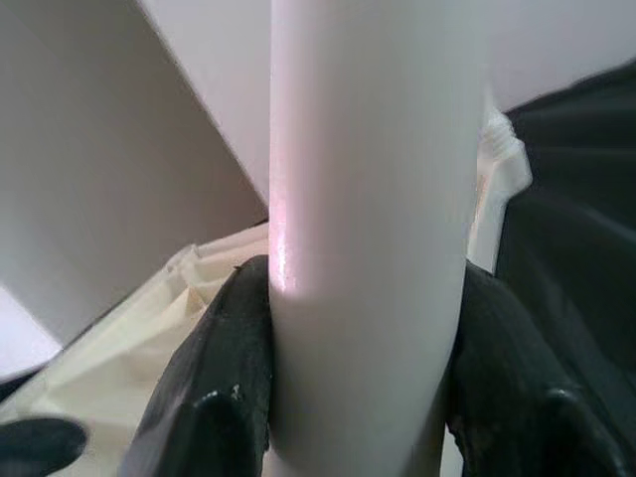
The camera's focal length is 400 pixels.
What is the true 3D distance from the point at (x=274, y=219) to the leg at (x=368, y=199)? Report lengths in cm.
1.8 cm.

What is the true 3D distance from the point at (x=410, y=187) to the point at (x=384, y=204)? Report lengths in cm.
0.5 cm.

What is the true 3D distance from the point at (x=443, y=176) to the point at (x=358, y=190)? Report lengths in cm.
1.4 cm.

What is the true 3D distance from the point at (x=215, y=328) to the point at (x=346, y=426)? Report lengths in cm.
2.7 cm.

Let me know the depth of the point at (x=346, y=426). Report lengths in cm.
6.7 cm.

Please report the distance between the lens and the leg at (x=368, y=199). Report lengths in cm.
6.0 cm.

